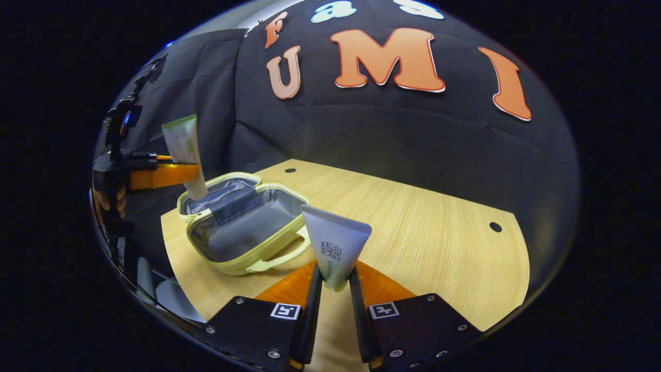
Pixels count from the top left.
Prompt: How far off is the spot at (274, 173) from the spot at (394, 276), in cm?
Response: 63.1 cm

Prompt: Say how far the table at (413, 216) is from the spot at (249, 279). I need it in cm.
Response: 42.2 cm

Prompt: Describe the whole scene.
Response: A gripper with orange fingers is at the front, and another orange gripper on the left holds a white and green tube above a yellow case with its lid open. The case sits on a light wooden surface. Behind it is a dark cloth backdrop with large letters on it, including an orange M.

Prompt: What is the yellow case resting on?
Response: The yellow case is resting on the table.

Prompt: Next: the table at (413, 216) or the spot at (274, 173), which is closer to the camera?
Response: the table at (413, 216)

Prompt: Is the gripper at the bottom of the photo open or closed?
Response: It is closed on a small white tube.

